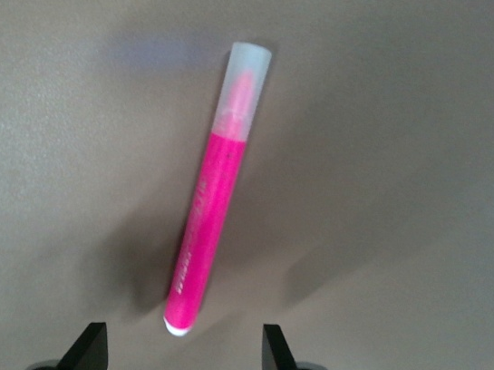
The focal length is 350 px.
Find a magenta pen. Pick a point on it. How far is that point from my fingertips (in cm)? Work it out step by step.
Where the fingertips would meet: at (187, 339), depth ≈ 16.4 cm
Magenta pen: at (249, 60), depth ≈ 13.7 cm
Forward = object depth - fingertip depth = 13.7 - 16.4 = -2.7 cm
Right of the fingertips ≈ 2.6 cm
Down from the fingertips ≈ -11.9 cm
Total distance = √(forward² + right² + down²) = √((-2.7)² + 2.6² + (-11.9)²) = 12.5 cm
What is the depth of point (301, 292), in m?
0.183
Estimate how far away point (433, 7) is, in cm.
14.3
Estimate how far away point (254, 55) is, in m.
0.136
